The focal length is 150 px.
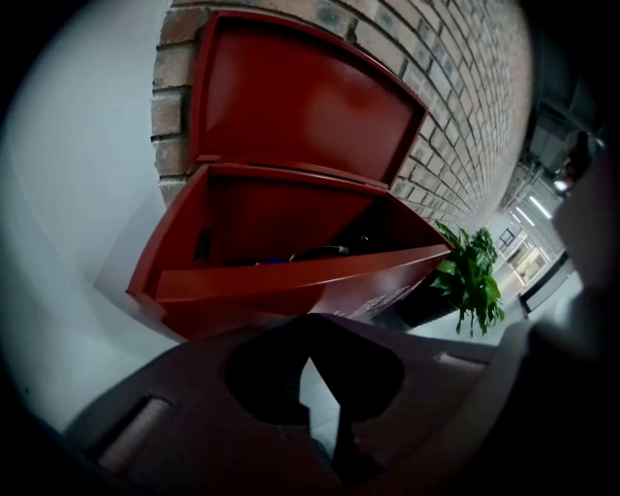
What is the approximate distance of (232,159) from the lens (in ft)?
0.52

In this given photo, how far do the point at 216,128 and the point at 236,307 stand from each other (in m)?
0.21

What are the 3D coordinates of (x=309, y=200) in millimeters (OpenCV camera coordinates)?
(0, -80, 245)

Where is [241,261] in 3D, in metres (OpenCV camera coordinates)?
(-0.135, 0.030, 0.274)

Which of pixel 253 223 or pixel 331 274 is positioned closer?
pixel 331 274

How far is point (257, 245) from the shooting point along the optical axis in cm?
27.0

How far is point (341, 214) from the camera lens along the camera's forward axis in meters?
0.29

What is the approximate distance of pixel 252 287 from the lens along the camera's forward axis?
6.1 cm

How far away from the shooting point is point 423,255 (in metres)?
0.13

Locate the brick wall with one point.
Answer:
(465, 108)

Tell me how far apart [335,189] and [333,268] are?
8.00 inches

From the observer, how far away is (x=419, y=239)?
222mm

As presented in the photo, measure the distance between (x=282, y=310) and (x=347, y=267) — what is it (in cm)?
4.6

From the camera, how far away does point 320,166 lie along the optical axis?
0.683 ft

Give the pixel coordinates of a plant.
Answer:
(475, 276)

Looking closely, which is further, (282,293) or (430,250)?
(430,250)

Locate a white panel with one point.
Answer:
(68, 214)

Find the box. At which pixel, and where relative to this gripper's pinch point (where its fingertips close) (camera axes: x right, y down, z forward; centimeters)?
(292, 286), offset (-1.6, -3.4, -4.3)

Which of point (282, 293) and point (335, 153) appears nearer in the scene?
point (282, 293)

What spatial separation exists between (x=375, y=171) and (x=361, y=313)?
0.27 meters

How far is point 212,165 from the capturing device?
0.15 meters
